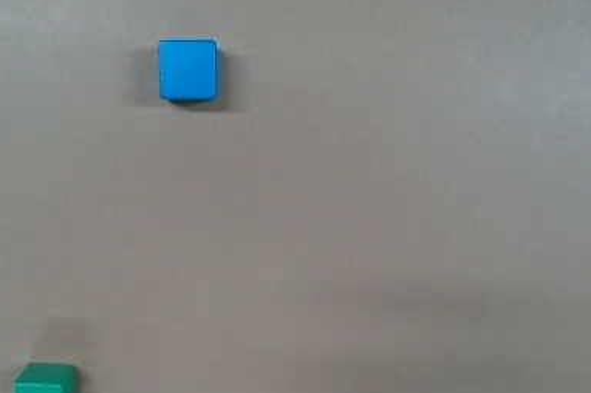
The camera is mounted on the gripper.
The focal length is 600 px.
Question: Imagine wiping the image blank with a sideways stroke beginning at the right border. Does the blue block located at (187, 62) vanish ahead of the centre point?
Answer: no

Question: Which direction, right or left, would a camera pan that heads toward the green cube located at (45, 384)?
Answer: left

Question: Split the photo with one vertical cut so the blue block located at (187, 62) and the green cube located at (45, 384) land in different parts: is the green cube located at (45, 384) in the left or right part?
Answer: left

